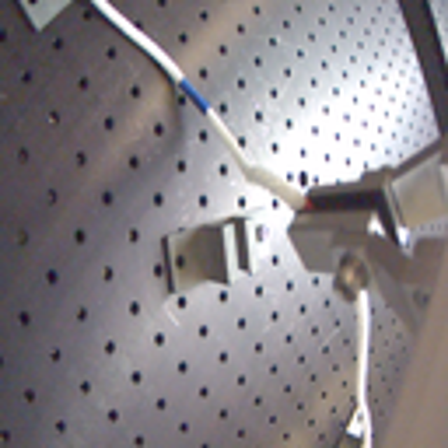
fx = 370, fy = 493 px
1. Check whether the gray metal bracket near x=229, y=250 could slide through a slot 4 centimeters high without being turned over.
yes
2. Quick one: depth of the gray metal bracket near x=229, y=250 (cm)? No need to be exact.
I'd say 23 centimeters.
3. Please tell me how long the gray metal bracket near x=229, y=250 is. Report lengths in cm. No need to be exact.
6 centimeters.
